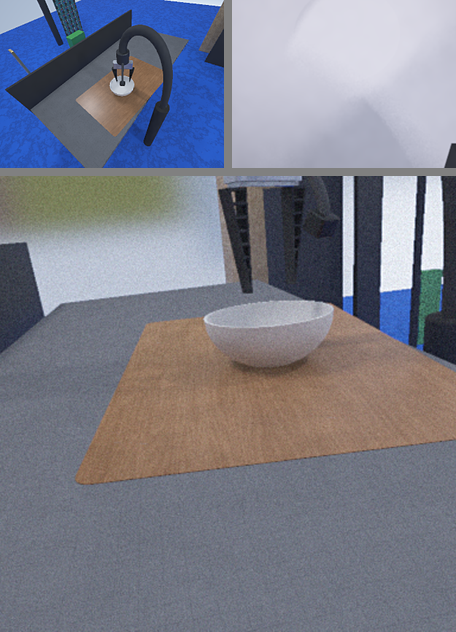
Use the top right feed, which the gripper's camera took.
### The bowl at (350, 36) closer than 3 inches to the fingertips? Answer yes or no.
no

